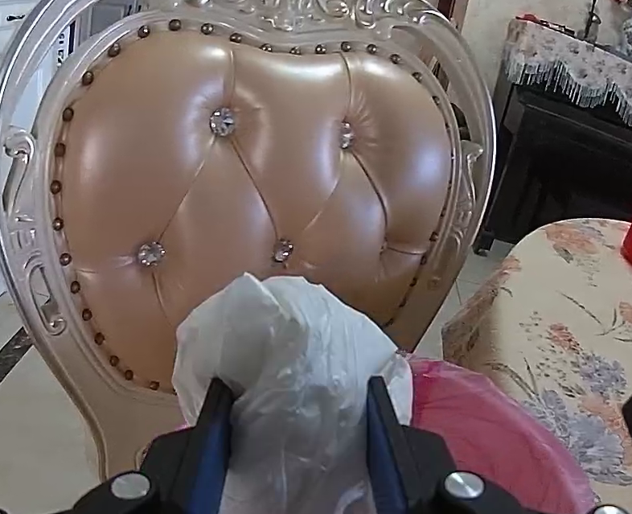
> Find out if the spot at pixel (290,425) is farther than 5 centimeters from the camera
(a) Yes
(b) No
(a) Yes
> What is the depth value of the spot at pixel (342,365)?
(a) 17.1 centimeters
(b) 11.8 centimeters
(b) 11.8 centimeters
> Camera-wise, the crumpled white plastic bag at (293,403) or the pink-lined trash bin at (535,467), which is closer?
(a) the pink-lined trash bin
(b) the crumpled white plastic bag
(b) the crumpled white plastic bag
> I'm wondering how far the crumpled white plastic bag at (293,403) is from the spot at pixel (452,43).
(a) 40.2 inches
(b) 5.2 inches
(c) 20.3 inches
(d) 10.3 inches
(c) 20.3 inches
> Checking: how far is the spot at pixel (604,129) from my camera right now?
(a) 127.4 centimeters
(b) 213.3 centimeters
(b) 213.3 centimeters
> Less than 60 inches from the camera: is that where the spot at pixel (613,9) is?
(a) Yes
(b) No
(b) No
